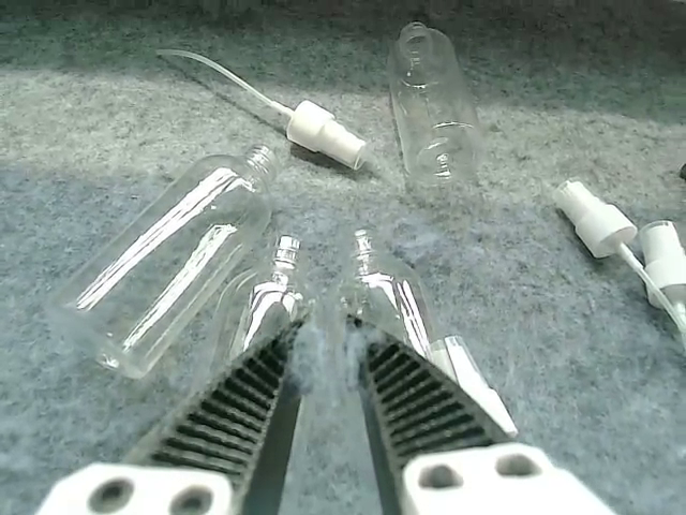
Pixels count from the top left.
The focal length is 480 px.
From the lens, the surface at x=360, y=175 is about 0.263 metres away.
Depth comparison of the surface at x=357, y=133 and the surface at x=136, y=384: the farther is the surface at x=357, y=133.
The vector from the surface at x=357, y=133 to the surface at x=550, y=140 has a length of 0.123 metres.
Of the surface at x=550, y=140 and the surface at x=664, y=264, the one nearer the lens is the surface at x=664, y=264.
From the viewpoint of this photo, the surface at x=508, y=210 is 0.262 metres away.
